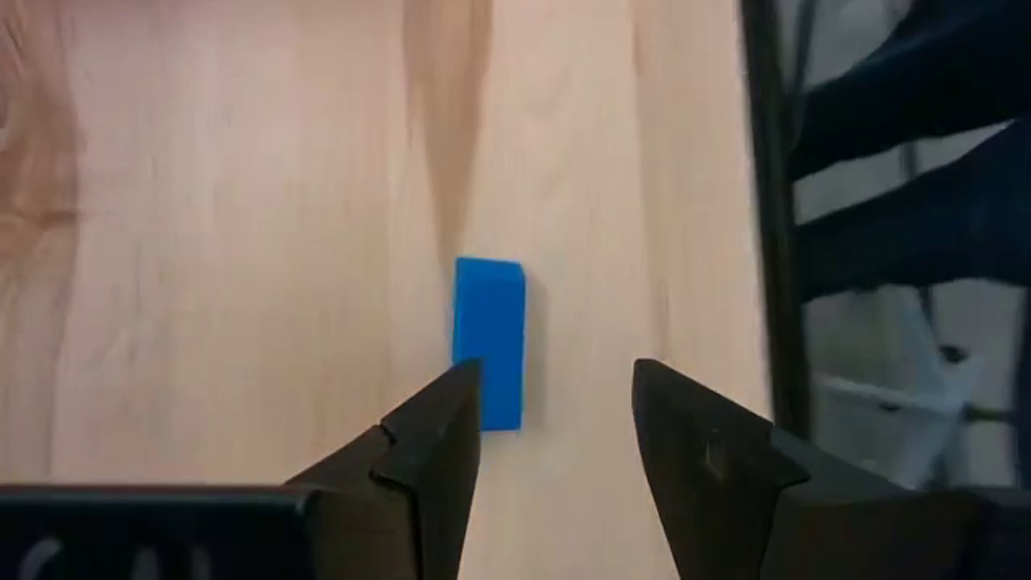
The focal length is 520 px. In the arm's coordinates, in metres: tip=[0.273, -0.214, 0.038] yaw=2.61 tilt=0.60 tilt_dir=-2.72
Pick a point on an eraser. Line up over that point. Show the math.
Eraser: pixel (488, 342)
Where the gripper would land: (511, 380)
Offset right in the picture: about -0.006 m
Offset up in the picture: about 0.010 m
Picture right, in the arm's axes = (cos(yaw), sin(yaw)) = (cos(2.61), sin(2.61)) = (-0.862, 0.507)
Picture up, in the arm's axes = (-sin(yaw), cos(yaw)) = (-0.507, -0.862)
Move = offset right * picture right + offset up * picture up = -0.006 * (-0.862, 0.507) + 0.010 * (-0.507, -0.862) = (0.000, -0.012) m
Goal = tip + move = (0.273, -0.214) + (0.000, -0.012) = (0.273, -0.226) m
Length of the move = sqrt(0.000^2 + (-0.012)^2) = 0.012 m
Already lined up (within 0.02 m)? 0.012 < 0.02, so yes
